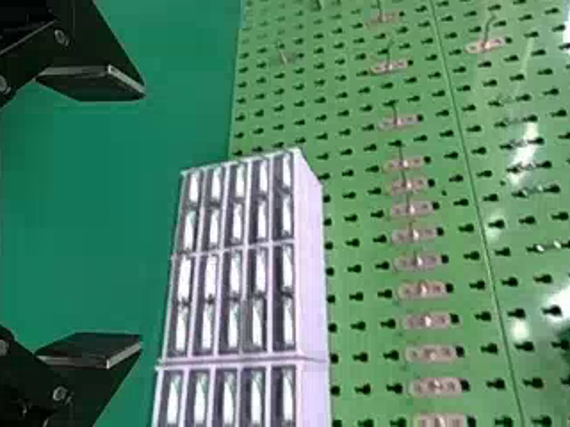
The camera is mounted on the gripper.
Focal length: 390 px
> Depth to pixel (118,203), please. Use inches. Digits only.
21.9
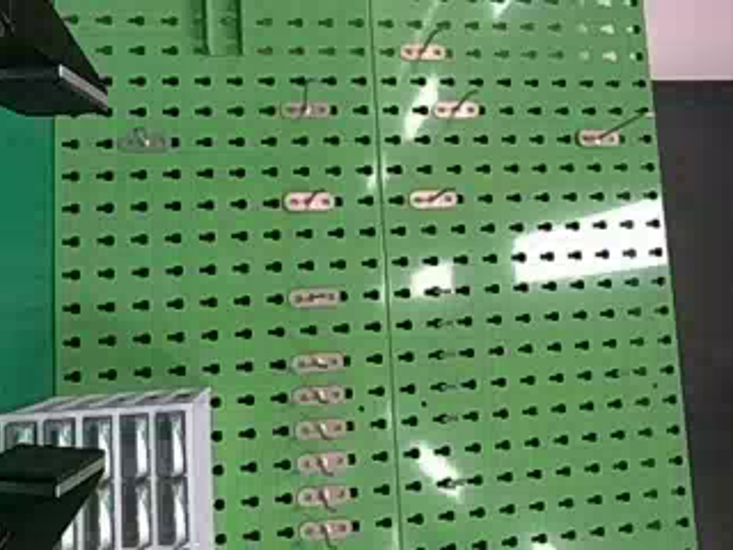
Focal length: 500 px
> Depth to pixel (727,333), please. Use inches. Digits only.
42.7
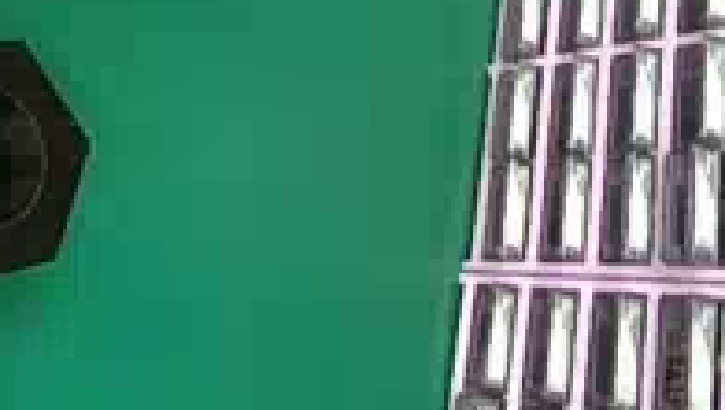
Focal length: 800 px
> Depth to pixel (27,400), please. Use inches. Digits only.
13.2
